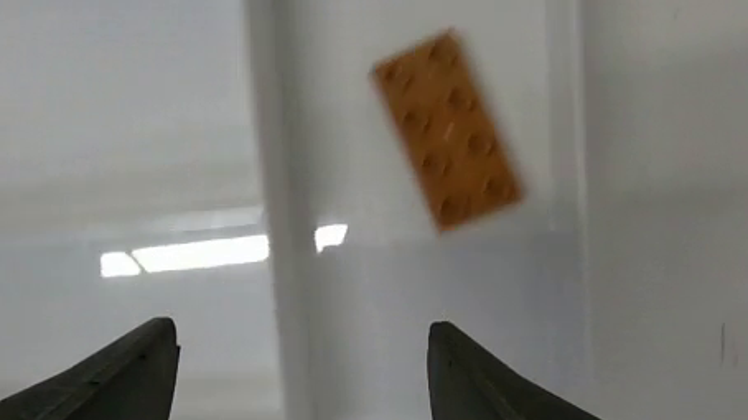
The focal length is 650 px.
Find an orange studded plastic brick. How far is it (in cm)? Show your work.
Position in the image: (444, 121)
Endpoints: (411, 47), (483, 215)
Size in pixels = √((483 − 411)² + (215 − 47)²) = 183 px
True size ≈ 6.3 cm
Distance from the camera = focal length × true size / size in pixels = 650 × 6.3 / 183 = 22.4 cm
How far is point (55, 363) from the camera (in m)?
0.266
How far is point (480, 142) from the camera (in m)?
0.220
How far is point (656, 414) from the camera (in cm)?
22.6
